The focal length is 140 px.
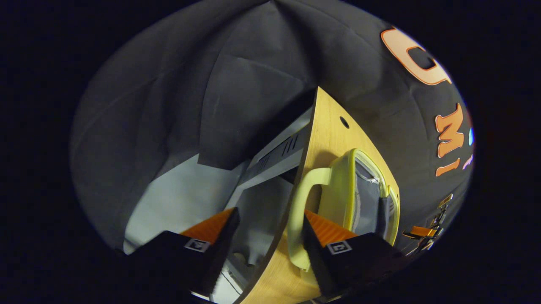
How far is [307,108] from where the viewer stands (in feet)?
2.08

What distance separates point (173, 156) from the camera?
705 millimetres

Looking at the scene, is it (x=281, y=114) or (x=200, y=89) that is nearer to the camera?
(x=200, y=89)

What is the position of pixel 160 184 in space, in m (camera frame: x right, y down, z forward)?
(-0.729, 0.230, 0.662)

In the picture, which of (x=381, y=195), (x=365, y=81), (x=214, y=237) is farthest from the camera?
(x=365, y=81)

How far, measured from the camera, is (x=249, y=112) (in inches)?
23.40

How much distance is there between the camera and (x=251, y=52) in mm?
345

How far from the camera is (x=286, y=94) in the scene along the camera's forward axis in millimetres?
538

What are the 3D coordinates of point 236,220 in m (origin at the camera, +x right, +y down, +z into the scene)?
(-0.035, 0.079, 0.125)

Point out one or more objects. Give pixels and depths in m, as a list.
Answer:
- suitcase (337, 190): 0.167 m

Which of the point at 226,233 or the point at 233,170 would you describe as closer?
the point at 226,233

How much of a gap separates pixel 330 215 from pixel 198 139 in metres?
0.82

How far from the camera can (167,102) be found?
36.0 centimetres

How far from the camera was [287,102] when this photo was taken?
58.2 cm

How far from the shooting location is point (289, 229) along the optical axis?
0.11 metres

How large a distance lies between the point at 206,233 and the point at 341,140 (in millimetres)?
426

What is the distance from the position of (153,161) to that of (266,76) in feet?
2.35

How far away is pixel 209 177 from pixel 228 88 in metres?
0.69
